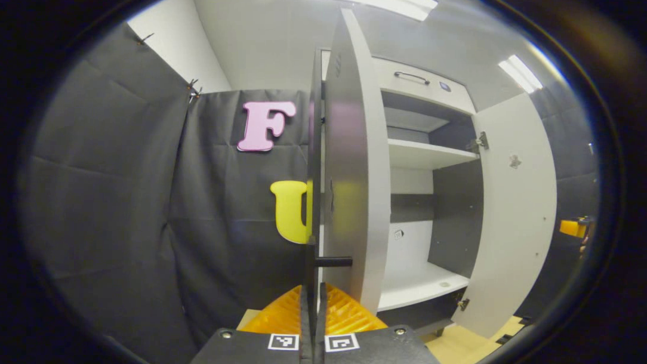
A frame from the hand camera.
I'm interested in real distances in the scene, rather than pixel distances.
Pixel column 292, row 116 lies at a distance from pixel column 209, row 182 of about 223 millimeters.
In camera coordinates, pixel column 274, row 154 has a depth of 351 millimeters.
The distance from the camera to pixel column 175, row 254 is 286 millimeters.
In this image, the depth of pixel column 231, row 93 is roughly 347 millimeters.
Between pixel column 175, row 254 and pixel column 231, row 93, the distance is 419 millimeters.
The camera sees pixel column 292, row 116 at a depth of 365 millimeters.
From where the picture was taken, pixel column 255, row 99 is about 354 millimeters away.
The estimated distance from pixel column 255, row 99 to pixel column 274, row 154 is 150 millimeters.
